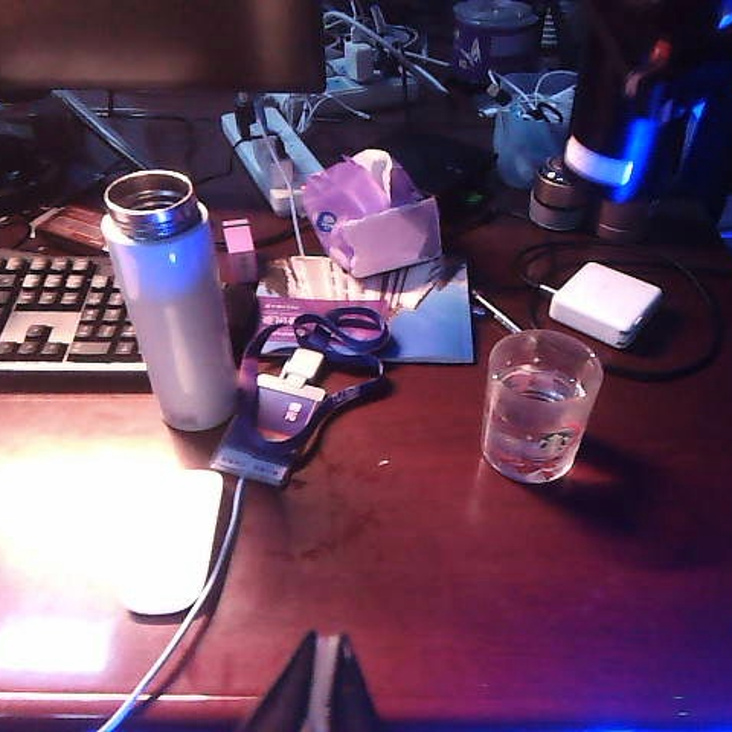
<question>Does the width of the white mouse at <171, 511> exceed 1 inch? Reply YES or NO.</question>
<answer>YES</answer>
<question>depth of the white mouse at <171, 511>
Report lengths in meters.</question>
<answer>~0.497 meters</answer>
